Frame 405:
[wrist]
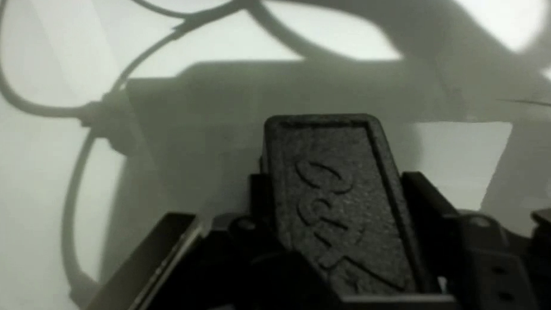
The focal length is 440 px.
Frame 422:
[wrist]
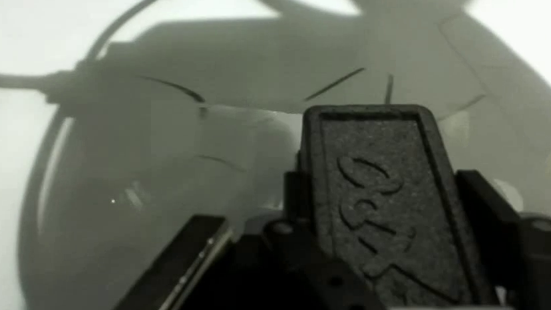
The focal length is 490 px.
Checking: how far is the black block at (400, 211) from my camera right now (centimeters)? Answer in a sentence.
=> The black block at (400, 211) lies at roughly 14.4 centimetres from the camera.
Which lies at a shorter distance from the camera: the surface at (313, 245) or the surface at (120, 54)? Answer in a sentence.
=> Between the surface at (120, 54) and the surface at (313, 245), the nearer to the camera turns out to be the surface at (313, 245).
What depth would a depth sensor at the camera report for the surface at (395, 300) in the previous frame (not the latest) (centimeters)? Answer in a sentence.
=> Along the camera's viewing axis, the surface at (395, 300) in the previous frame (not the latest) is 9.7 centimetres out.
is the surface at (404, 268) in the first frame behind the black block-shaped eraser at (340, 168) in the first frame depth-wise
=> no
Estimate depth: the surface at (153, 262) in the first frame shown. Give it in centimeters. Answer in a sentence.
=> The distance between the camera and the surface at (153, 262) in the first frame shown comes out to 10.4 centimetres.
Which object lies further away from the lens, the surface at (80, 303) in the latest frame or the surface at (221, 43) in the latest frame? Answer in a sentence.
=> Depth comparison of the surface at (80, 303) in the latest frame and the surface at (221, 43) in the latest frame: the farther is the surface at (221, 43) in the latest frame.
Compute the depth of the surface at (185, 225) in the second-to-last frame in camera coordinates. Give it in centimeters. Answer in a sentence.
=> Measured from the camera, the surface at (185, 225) in the second-to-last frame is 11.7 centimetres away.
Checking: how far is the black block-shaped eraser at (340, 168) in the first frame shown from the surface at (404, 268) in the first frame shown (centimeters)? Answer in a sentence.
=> The surface at (404, 268) in the first frame shown lies at a distance from the black block-shaped eraser at (340, 168) in the first frame shown of about 4.2 centimetres.
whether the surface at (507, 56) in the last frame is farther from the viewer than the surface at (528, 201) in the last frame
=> yes
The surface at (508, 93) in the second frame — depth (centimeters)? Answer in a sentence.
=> The surface at (508, 93) in the second frame is at a depth of 24.9 centimetres.
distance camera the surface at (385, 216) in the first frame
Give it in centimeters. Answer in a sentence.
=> The range from the camera to the surface at (385, 216) in the first frame is 14.6 centimetres.
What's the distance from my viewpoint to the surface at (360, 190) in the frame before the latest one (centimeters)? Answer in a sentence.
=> From where the picture was taken, the surface at (360, 190) in the frame before the latest one is about 15.3 centimetres away.
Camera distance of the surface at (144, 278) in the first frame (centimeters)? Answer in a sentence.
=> Seen from the camera, the surface at (144, 278) in the first frame lies at a depth of 9.8 centimetres.
